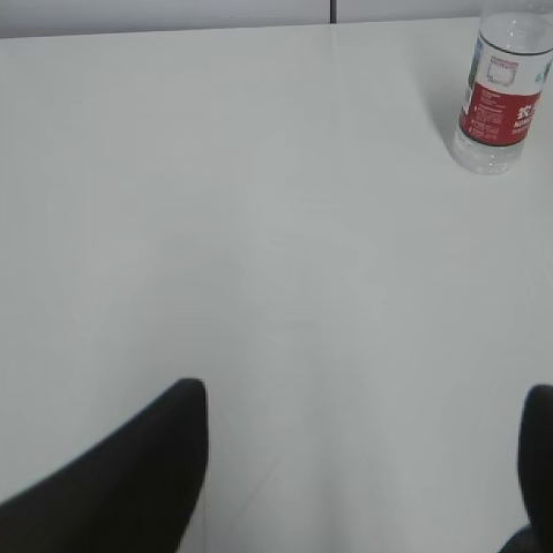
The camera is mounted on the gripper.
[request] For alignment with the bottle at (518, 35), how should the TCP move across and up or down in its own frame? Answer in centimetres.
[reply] right by 11.2, up by 7.5
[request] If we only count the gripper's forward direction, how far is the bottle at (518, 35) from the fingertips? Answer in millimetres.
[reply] 349
